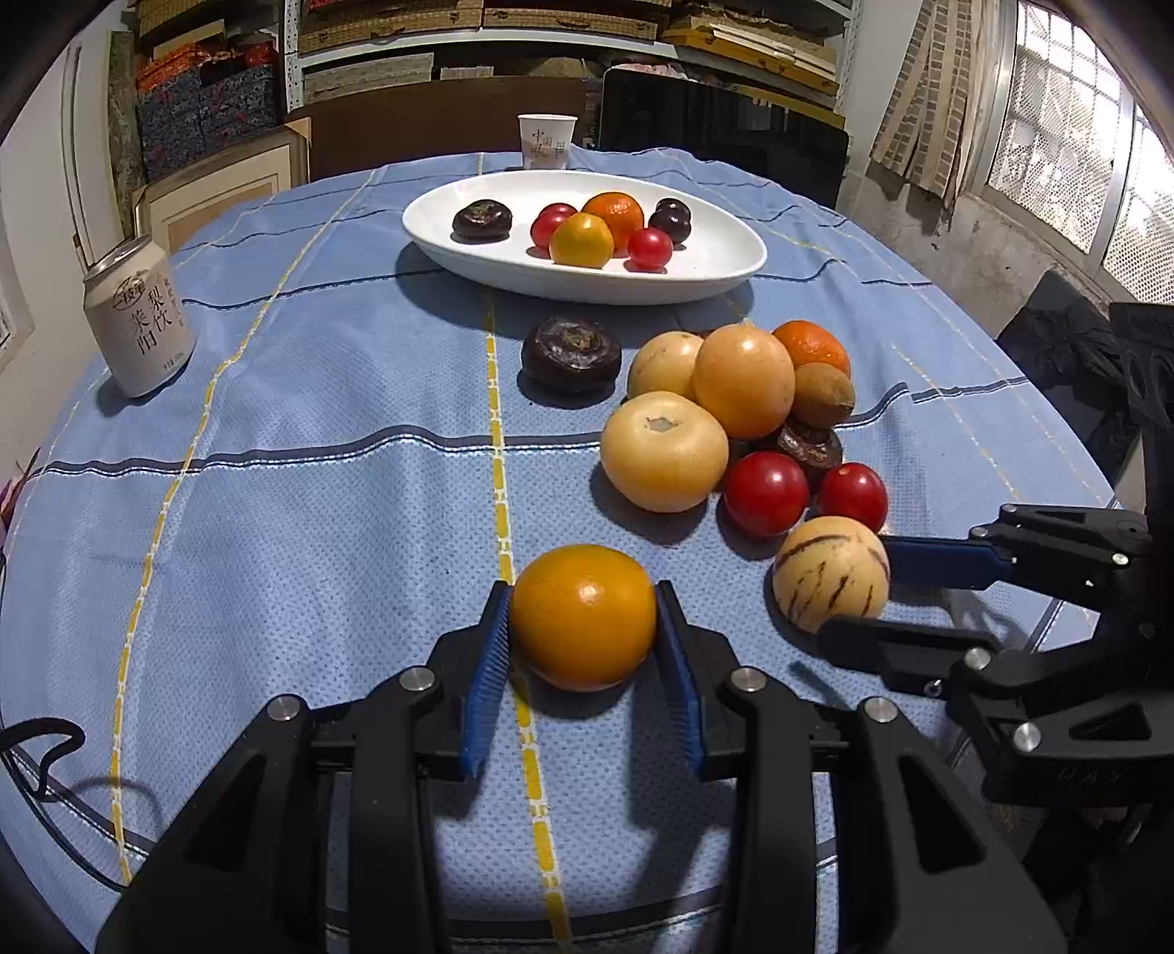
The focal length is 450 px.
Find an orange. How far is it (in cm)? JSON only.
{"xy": [580, 604], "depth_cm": 9.6}
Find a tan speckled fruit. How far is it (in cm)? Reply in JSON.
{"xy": [833, 564], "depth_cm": 11.8}
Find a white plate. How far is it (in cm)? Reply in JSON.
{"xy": [723, 249], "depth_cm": 30.0}
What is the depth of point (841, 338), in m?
0.263
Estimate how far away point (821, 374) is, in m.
0.153
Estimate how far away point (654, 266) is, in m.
0.259
